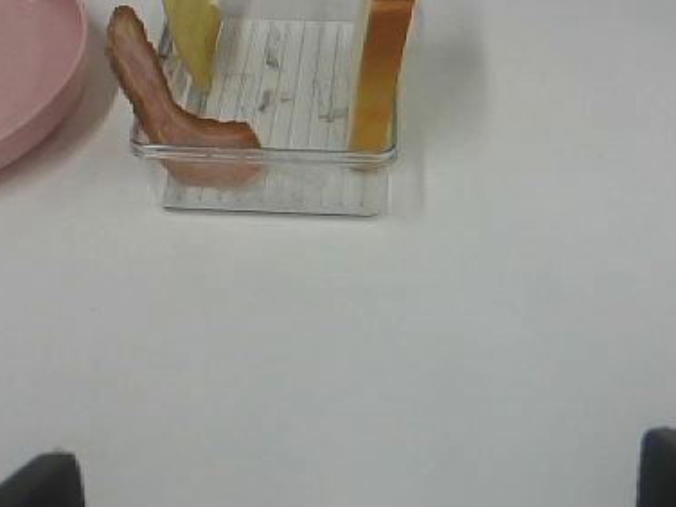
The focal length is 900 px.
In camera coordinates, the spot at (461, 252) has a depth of 18.0 inches.
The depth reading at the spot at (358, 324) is 16.9 inches.
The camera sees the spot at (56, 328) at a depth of 16.9 inches.
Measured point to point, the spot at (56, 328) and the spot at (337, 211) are 6.0 inches apart.
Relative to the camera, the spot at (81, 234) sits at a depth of 18.5 inches.
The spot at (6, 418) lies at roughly 15.7 inches from the camera.
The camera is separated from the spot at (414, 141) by 20.2 inches.
